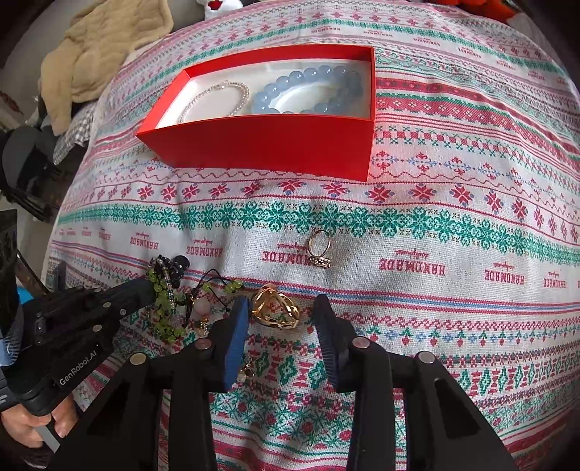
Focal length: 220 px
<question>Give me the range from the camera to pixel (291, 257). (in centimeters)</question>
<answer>13 cm</answer>
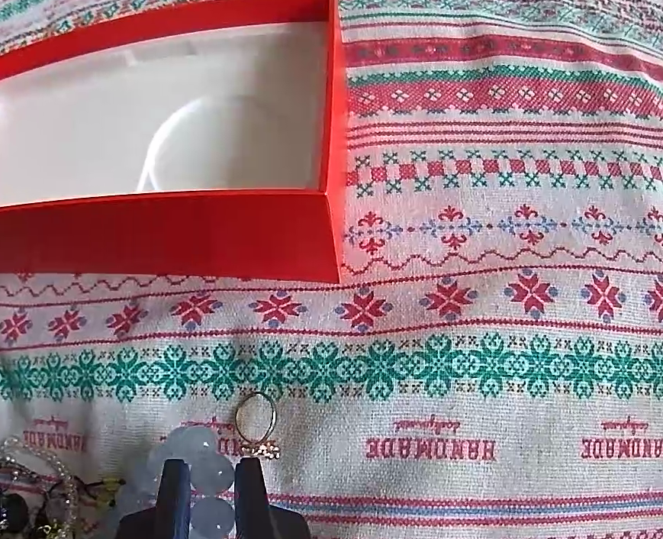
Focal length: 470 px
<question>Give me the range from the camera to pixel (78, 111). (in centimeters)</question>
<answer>17 cm</answer>
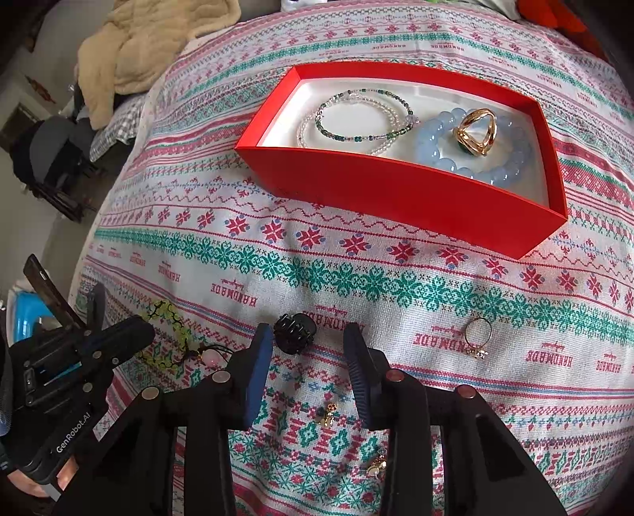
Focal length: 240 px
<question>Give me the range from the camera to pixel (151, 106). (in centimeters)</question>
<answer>44 cm</answer>
